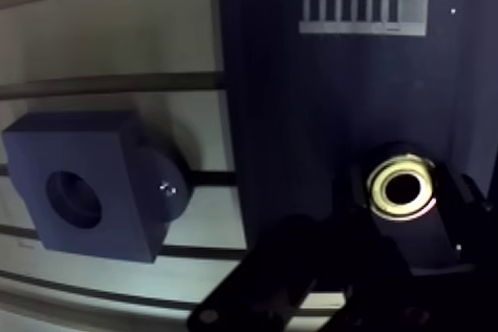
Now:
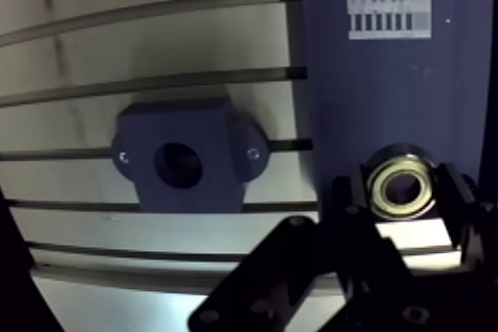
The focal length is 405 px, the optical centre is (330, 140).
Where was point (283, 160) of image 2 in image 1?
[211, 196]
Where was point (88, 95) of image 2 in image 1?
out of view
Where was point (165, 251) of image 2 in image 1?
[86, 288]
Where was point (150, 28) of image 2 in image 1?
[41, 16]
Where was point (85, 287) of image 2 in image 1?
[10, 314]
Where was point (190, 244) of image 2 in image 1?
[111, 284]
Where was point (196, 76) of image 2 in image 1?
[99, 80]
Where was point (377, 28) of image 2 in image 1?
[344, 18]
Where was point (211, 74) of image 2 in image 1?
[116, 78]
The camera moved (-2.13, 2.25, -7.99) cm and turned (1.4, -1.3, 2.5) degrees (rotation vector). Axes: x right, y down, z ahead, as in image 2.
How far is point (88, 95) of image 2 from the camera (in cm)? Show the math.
Same point in image 1: out of view, so can't triangulate
Depth ≈ 25.5 cm
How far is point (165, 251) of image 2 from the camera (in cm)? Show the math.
Same point in image 1: (86, 288)
Lens distortion: too large to triangulate
Depth ≈ 31.1 cm
